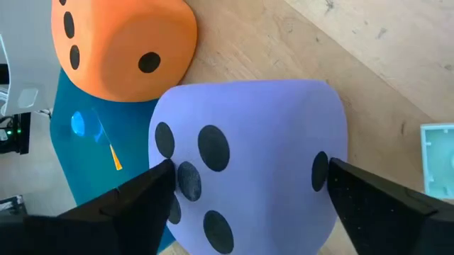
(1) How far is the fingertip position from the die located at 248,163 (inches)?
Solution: Roughly 1.3 inches.
